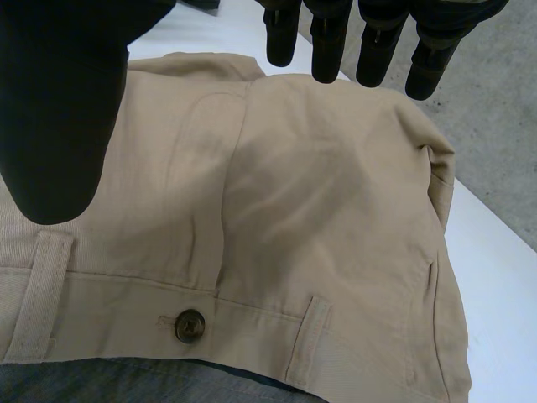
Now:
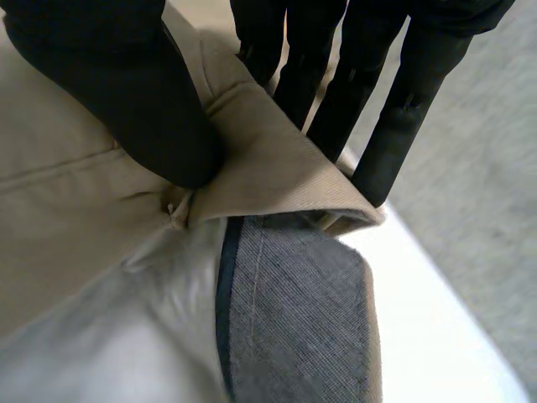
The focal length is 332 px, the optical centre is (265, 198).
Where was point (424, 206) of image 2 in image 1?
[467, 155]
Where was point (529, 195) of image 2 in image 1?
out of view
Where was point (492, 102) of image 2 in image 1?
[514, 54]
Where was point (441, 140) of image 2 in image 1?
[473, 95]
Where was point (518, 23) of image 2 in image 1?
out of view
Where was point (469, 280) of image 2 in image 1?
[519, 212]
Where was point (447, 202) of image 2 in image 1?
[487, 148]
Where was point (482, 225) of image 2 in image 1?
[522, 162]
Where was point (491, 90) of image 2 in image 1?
[512, 43]
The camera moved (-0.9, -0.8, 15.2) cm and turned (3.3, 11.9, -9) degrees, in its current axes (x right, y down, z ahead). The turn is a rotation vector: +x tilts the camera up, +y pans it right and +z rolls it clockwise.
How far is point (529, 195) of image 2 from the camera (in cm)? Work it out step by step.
Match in image 1: out of view, so can't triangulate
Depth ~ 47.9 cm
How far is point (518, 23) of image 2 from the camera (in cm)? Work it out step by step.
Match in image 1: out of view, so can't triangulate
Depth ~ 43.9 cm
